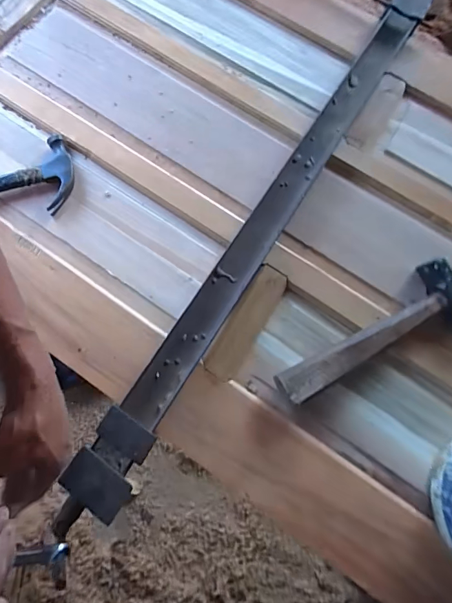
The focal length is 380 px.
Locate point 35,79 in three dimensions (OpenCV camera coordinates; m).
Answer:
(-0.326, -0.378, 0.556)

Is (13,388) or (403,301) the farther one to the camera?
(403,301)

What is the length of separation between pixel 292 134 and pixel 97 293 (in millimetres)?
402

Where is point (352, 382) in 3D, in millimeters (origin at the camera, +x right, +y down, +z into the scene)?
(166, 101, 588)

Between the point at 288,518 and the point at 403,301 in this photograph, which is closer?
the point at 288,518

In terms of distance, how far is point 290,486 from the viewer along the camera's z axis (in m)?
0.542

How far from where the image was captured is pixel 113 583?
111.5 centimetres

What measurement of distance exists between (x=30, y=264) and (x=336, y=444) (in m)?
0.479

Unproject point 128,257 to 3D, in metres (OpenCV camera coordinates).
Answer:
(-0.145, -0.068, 0.545)

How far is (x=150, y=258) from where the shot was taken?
0.551 meters

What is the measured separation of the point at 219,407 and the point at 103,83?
0.539 metres

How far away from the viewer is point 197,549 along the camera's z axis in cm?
117.3

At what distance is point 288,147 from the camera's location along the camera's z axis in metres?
0.604

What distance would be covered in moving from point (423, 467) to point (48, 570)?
0.982 m

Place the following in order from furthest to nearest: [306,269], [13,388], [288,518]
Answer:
[306,269] > [288,518] > [13,388]

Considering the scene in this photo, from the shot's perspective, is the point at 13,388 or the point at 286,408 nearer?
the point at 13,388

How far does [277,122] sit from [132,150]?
0.247 meters

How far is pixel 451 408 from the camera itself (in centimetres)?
61.0

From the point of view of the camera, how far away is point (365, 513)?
1.856 feet

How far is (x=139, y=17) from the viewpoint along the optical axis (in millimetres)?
602

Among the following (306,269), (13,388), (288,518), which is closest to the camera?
(13,388)

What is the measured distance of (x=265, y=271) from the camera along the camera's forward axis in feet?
1.869

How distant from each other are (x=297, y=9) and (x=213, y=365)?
678mm
